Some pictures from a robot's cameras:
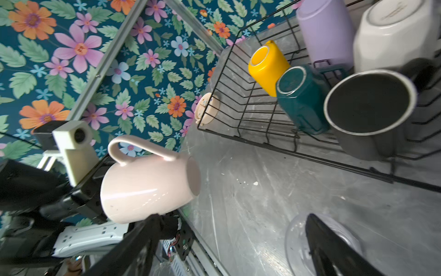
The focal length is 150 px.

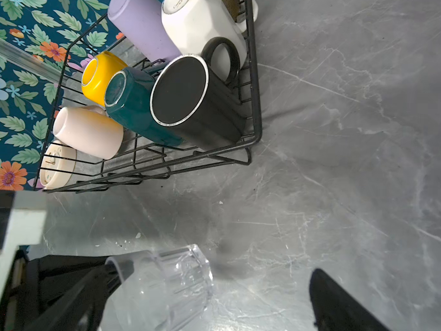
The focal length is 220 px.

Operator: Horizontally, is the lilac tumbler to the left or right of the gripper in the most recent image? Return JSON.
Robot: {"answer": "left"}
